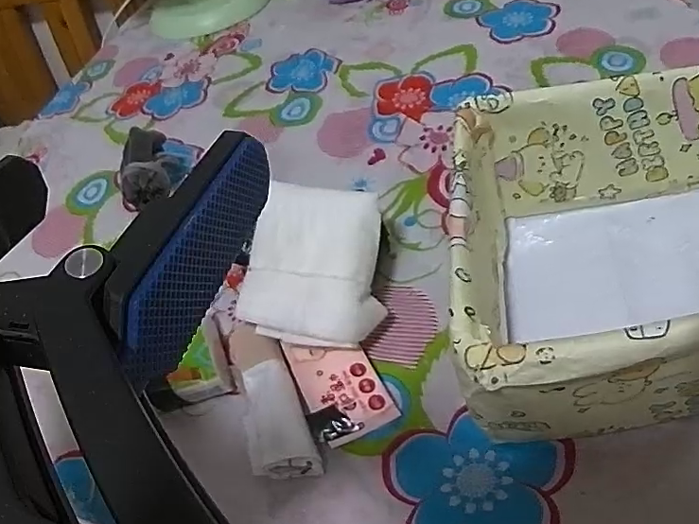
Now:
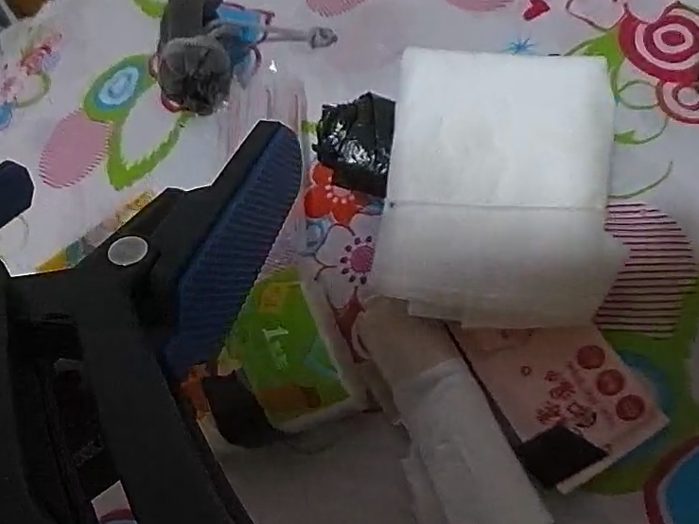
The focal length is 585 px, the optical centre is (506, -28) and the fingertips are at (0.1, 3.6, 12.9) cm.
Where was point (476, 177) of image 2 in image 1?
[293, 256]
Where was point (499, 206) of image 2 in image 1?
[304, 274]
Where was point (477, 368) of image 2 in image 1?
[293, 369]
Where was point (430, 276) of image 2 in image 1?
[266, 310]
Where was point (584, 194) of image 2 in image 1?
[350, 271]
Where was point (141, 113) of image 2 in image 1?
[107, 212]
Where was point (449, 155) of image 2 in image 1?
[281, 243]
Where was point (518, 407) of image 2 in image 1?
[312, 393]
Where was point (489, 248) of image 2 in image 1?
[297, 297]
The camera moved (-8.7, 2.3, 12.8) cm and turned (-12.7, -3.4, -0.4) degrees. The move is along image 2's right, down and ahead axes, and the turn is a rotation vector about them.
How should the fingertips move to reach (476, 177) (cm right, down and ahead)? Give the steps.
In image 1: (293, 256)
Lens distortion: too large to triangulate
Depth ≈ 17.0 cm
Right of the camera ≈ -0.9 cm
Down from the camera ≈ 6.2 cm
From the fingertips = (right, down, depth) - fingertips = (-0.9, 6.2, 17.0) - (0.1, 3.6, 12.9) = (-1.0, 2.6, 4.1) cm
If I closed now, would that point be between the fingertips? no
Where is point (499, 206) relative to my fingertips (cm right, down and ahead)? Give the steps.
In image 1: (304, 274)
Lens distortion: too large to triangulate
Depth ≈ 16.4 cm
Right of the camera ≈ -0.2 cm
Down from the camera ≈ 7.0 cm
From the fingertips = (right, down, depth) - fingertips = (-0.2, 7.0, 16.4) - (0.1, 3.6, 12.9) = (-0.3, 3.4, 3.5) cm
If I closed now, would that point be between the fingertips? no
